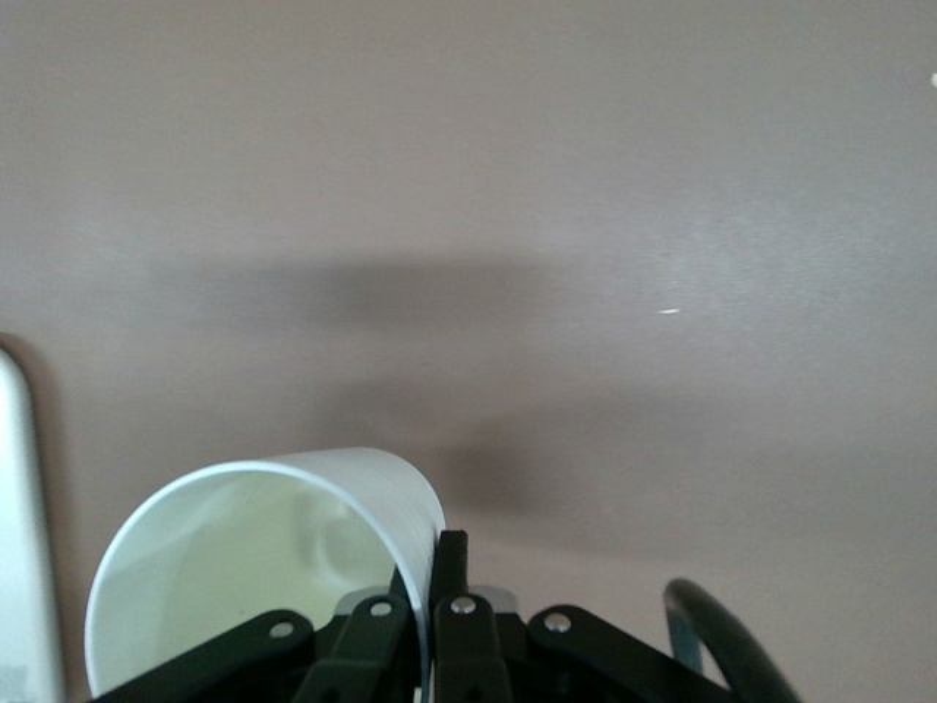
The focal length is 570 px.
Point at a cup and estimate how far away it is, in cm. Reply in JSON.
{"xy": [239, 541], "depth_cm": 16.6}
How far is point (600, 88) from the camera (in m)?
0.224
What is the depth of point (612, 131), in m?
0.225
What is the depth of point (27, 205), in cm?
26.6
